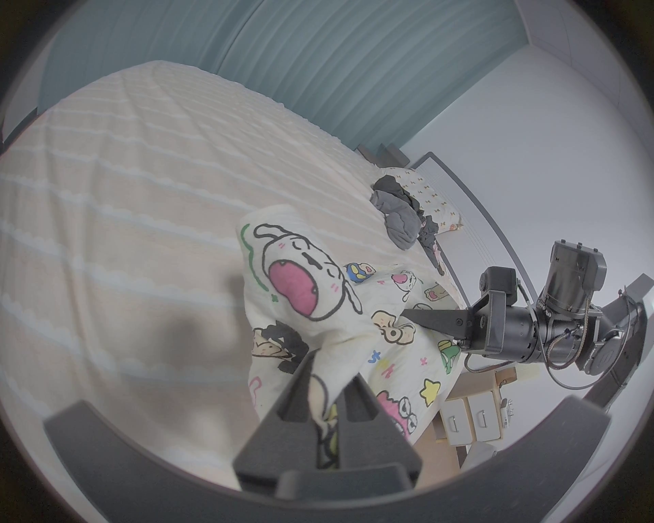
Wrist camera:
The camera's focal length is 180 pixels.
**Question:** Find the distance between the spot at pixel (212, 166) and the spot at pixel (432, 240). (in centimetres)
**Answer:** 97.3

**Question:** Estimate the true distance between the spot at pixel (443, 265) and the spot at pixel (442, 214). (in centimetres)
**Answer:** 35.3

**Question:** distance camera the spot at pixel (342, 122)
(in centimetres)
**Answer:** 120.2

**Question:** please estimate depth for the spot at pixel (226, 129)
(in centimetres)
**Answer:** 33.5

**Question:** Could you tell me how far apart the spot at pixel (226, 129) and the spot at pixel (468, 335) really are in centimetres?
**Answer:** 58.8

